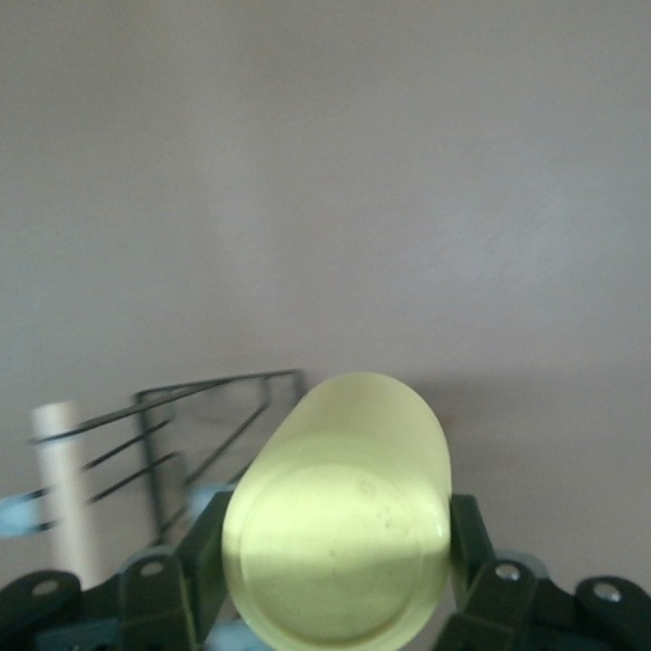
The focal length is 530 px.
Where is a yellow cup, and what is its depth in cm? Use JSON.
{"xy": [335, 525], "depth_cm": 12.2}
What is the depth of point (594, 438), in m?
0.368
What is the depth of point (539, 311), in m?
0.370
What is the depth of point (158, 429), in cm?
39.9
